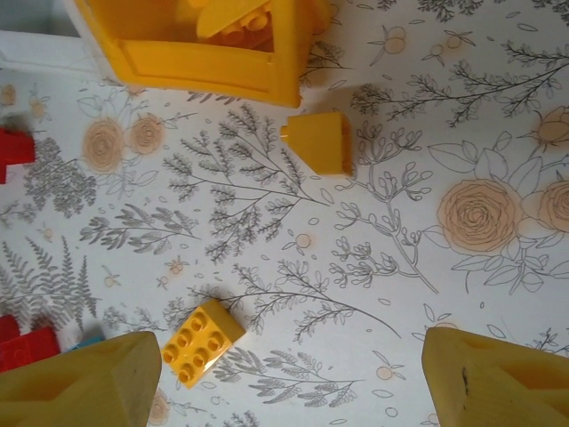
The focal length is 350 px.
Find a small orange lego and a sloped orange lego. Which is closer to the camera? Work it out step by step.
Small orange lego: at (202, 340), depth ≈ 21.7 cm
Sloped orange lego: at (323, 142), depth ≈ 17.6 cm
Depths: 17.6 < 21.7
Answer: sloped orange lego
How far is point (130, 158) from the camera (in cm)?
25.6
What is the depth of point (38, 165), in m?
0.288
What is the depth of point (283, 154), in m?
0.216
